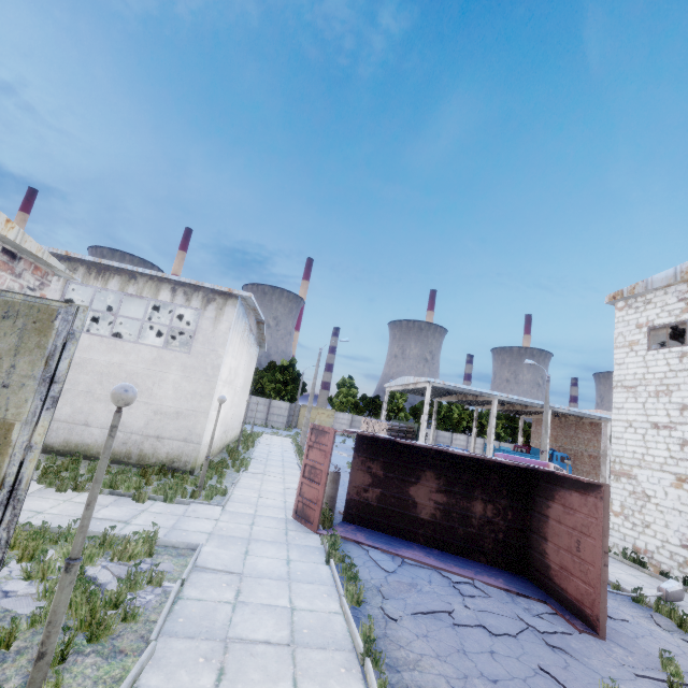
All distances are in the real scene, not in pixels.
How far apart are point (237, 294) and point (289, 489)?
29.4 feet

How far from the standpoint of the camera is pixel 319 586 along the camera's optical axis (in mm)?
7270

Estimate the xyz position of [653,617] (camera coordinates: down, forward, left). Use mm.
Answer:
(6810, 8562, -7693)

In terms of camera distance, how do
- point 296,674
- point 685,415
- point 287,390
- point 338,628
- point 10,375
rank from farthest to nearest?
point 287,390 > point 685,415 > point 338,628 > point 296,674 > point 10,375

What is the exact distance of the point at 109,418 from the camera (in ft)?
46.1

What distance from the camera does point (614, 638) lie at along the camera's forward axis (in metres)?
7.23

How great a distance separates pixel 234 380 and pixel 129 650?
53.0 ft

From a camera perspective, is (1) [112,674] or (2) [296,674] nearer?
(1) [112,674]

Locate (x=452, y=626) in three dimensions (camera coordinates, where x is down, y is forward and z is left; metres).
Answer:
(5.49, 6.69, -2.10)

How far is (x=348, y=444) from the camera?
43.2 meters

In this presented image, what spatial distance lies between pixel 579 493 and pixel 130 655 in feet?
30.5

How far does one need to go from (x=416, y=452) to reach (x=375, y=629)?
571cm

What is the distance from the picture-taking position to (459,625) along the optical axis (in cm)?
673

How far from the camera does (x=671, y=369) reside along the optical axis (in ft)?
44.0

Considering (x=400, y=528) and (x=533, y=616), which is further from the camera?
(x=400, y=528)

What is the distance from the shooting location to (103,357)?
47.2 ft

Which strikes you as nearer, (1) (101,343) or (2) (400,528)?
(2) (400,528)

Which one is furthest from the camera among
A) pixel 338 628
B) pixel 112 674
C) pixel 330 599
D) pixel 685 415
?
pixel 685 415

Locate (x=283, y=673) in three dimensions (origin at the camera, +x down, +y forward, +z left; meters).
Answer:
(4.55, 4.75, 0.84)

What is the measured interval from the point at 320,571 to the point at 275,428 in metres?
39.2

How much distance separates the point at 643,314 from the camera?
15.0 meters

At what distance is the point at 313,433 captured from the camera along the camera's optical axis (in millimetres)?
11383

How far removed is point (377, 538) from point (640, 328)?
14.3m
